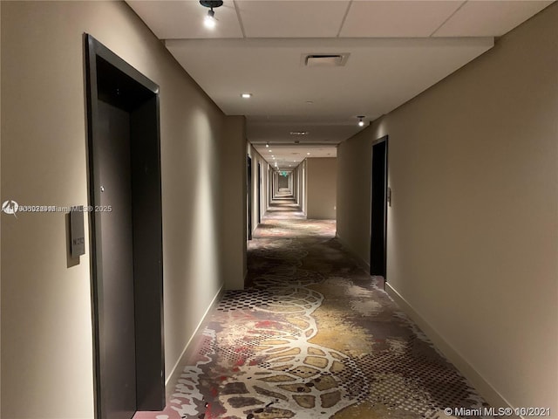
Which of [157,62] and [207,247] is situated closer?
[157,62]

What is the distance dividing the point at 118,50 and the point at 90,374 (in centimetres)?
150

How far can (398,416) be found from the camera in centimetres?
248

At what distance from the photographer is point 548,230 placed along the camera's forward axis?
2.09 metres

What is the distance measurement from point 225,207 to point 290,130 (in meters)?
2.24

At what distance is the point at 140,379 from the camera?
256 cm

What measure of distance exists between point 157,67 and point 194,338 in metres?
2.36

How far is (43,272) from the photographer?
1.29 meters

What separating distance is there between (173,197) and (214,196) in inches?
70.4

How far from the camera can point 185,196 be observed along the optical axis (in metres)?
3.25

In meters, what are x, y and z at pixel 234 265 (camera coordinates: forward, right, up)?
(5.48, -0.63, -0.79)

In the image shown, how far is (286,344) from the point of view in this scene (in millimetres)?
3641

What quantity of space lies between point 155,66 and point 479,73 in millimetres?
2277

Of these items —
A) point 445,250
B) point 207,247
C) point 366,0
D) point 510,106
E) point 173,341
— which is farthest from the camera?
point 207,247

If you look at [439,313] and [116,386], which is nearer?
[116,386]

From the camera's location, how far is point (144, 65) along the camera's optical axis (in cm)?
228

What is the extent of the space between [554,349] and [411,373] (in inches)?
49.0

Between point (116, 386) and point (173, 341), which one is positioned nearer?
point (116, 386)

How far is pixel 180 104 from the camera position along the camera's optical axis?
3084mm

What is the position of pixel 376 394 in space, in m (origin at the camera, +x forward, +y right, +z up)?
(2.76, 0.69, -1.31)

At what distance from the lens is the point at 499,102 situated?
2.58 meters

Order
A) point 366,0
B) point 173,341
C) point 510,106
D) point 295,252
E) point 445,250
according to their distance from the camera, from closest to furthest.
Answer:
point 366,0 → point 510,106 → point 173,341 → point 445,250 → point 295,252

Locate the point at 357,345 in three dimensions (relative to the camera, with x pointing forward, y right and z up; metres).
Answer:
(3.62, 0.74, -1.26)
